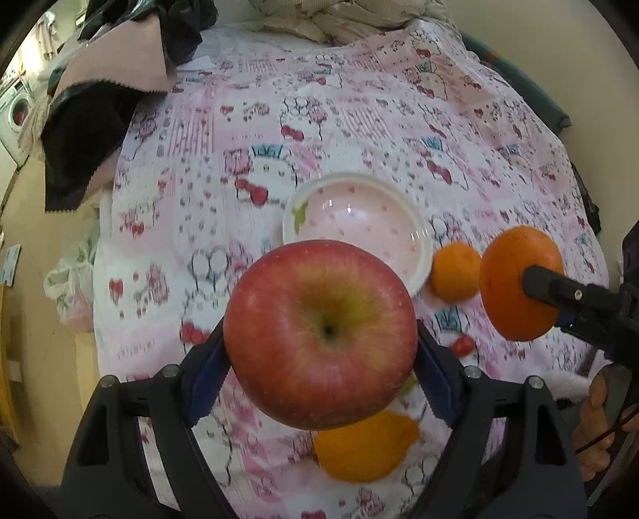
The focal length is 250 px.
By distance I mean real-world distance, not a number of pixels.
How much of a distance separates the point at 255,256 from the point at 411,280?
0.195m

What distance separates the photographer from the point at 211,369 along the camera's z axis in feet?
0.245

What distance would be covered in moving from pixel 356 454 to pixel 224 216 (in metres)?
0.307

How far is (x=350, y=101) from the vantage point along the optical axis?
1.501 feet

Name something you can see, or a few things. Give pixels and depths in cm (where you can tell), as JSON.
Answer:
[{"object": "pink cartoon-print sheet", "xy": [359, 120], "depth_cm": 44.2}, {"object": "pink bowl", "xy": [355, 215], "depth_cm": 34.4}, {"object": "bundled blanket", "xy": [331, 20]}, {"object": "plastic bag", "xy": [72, 287]}, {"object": "large red apple", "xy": [320, 331], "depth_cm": 8.1}]

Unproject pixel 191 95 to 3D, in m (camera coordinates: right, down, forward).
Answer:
(-0.265, -0.329, 0.374)

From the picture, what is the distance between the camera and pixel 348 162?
1.272ft

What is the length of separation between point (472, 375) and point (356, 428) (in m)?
0.159

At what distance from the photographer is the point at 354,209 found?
0.348 metres

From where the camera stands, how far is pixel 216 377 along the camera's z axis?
7.7 cm

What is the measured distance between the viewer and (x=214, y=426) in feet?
0.634

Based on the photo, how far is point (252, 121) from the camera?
39.0cm

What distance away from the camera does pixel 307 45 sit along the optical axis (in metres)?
0.642

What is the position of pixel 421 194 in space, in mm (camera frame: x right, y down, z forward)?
(170, -105, 385)

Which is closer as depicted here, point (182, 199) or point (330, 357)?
point (330, 357)

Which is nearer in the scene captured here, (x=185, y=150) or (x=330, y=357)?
(x=330, y=357)

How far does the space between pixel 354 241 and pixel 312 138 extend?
8.34 inches

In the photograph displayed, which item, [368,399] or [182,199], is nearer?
[368,399]
